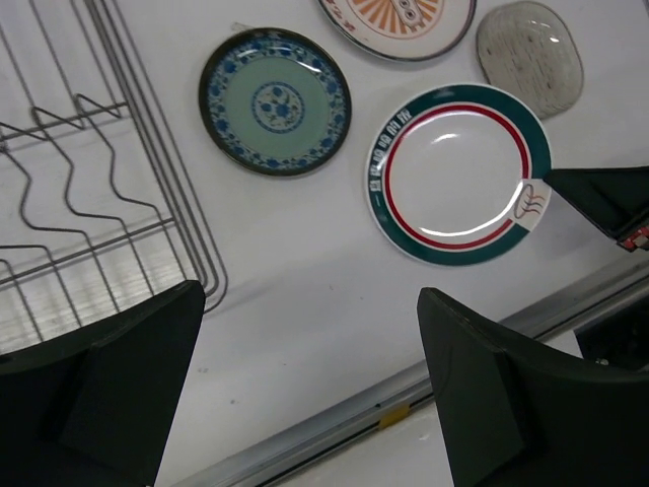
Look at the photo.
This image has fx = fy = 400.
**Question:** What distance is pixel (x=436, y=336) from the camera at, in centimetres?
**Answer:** 12

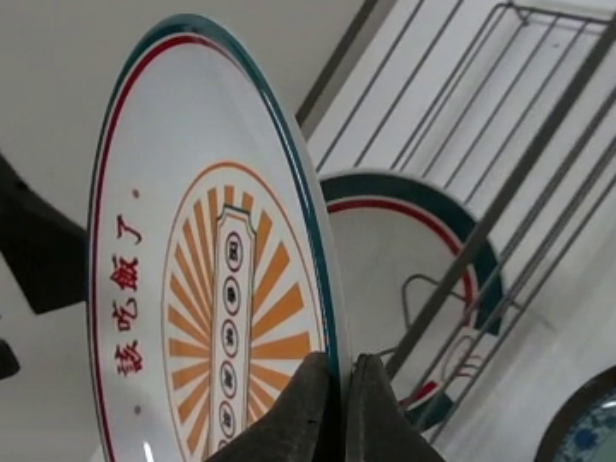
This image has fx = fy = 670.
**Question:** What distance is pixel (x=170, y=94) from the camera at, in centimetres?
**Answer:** 22

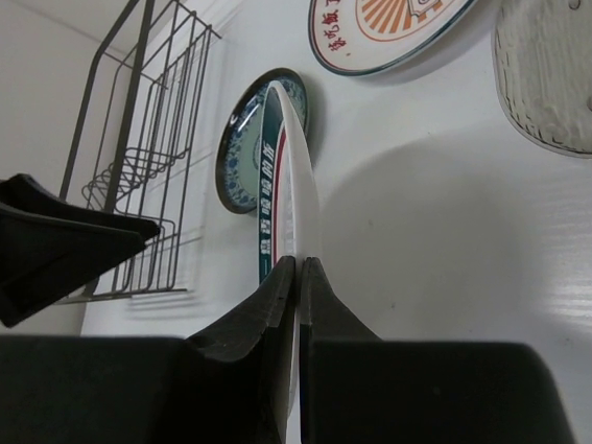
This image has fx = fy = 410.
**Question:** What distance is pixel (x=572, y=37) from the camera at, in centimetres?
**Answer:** 21

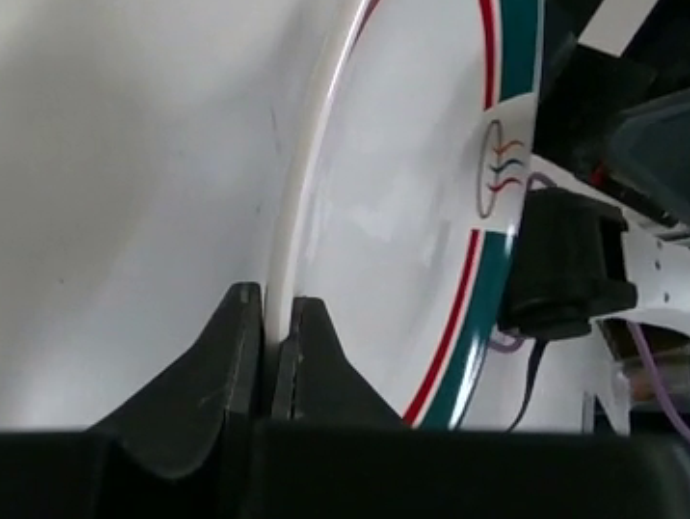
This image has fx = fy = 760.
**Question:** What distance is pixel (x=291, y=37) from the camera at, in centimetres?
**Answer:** 48

